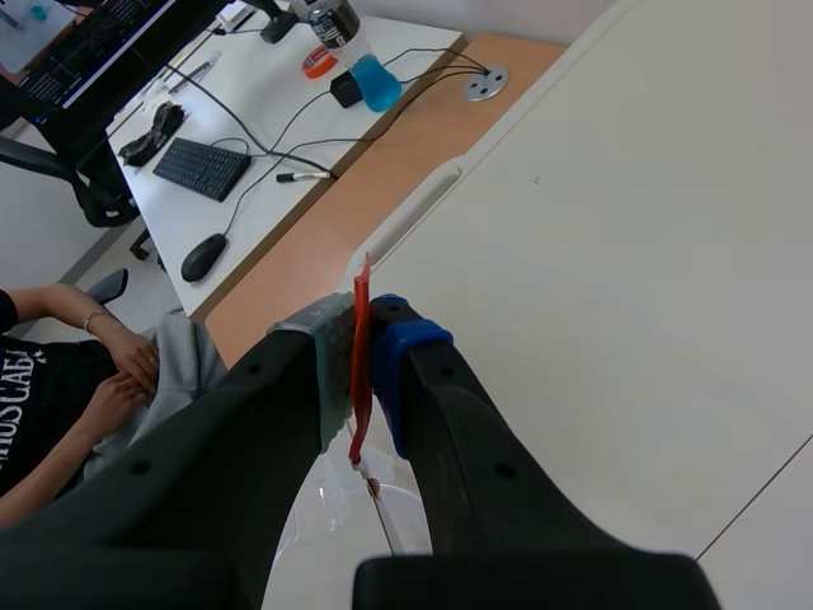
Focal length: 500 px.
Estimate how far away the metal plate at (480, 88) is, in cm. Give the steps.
Physical size ≈ 7.5 cm
Opposite edges: (466, 97), (508, 70)
Size in pixels = √((508 − 466)² + (97 − 70)²) = 50 px
Distance = focal length × physical size ÷ size in pixels = 500 × 7.5 ÷ 50 = 75.0 cm
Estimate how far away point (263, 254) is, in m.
0.869
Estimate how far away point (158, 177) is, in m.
1.244
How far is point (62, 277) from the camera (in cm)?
294.2
